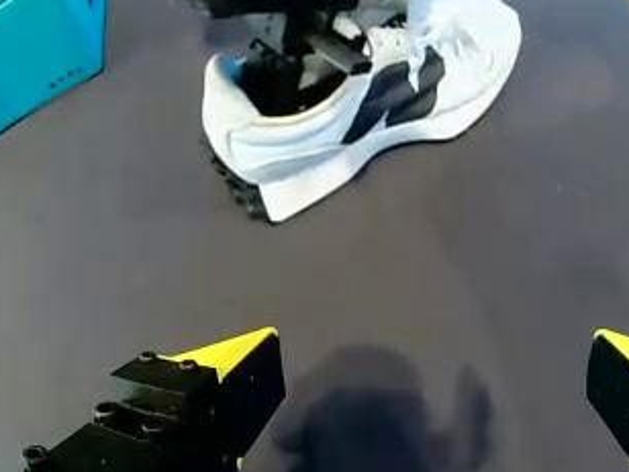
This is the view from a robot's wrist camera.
Query: the depth at pixel (x=448, y=174), in centimeters?
Result: 32.5
Query: How much more distant from the viewpoint is pixel (x=521, y=7) than pixel (x=625, y=397), in centimeters?
Result: 32.3
Query: Relative to the camera, is pixel (x=276, y=121) farther off than pixel (x=162, y=50)?
Result: no
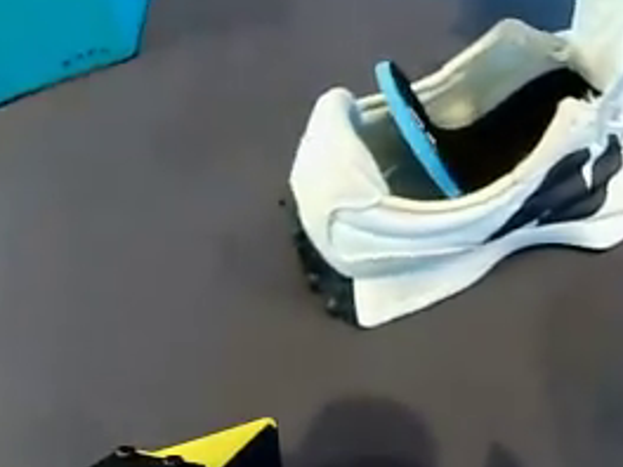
Query: the depth at pixel (x=480, y=286), in centimeters?
Result: 27.1
Query: Relative to the camera, is pixel (x=69, y=354) farther off than pixel (x=109, y=196)?
Result: no
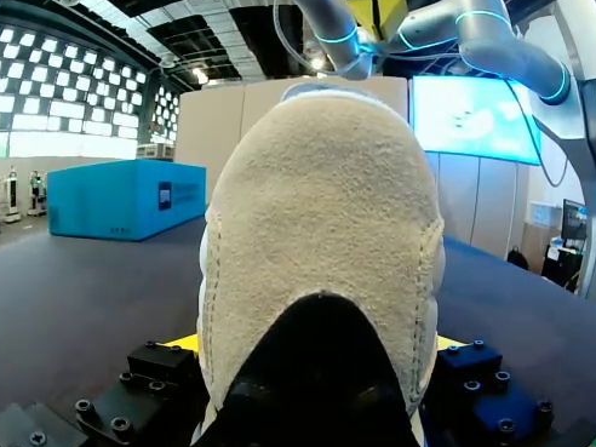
Query: the depth at pixel (x=488, y=137), in centimeters?
Result: 141.3
Query: Relative to the camera, is pixel (x=125, y=217) farther off than pixel (x=529, y=198)?
Result: no
